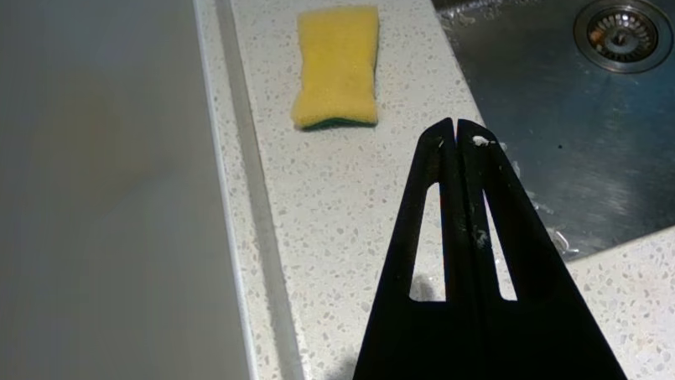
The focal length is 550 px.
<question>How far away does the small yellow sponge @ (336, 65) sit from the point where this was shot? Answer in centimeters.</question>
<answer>around 37.7 centimeters</answer>
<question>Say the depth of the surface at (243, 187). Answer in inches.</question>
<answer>around 13.1 inches</answer>
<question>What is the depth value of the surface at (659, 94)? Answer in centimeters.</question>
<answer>around 56.8 centimeters</answer>
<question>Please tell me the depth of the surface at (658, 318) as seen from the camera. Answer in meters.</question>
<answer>around 0.290 meters</answer>
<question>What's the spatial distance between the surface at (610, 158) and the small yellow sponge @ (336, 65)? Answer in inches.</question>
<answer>around 13.6 inches</answer>
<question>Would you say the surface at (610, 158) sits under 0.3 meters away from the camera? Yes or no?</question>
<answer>no</answer>
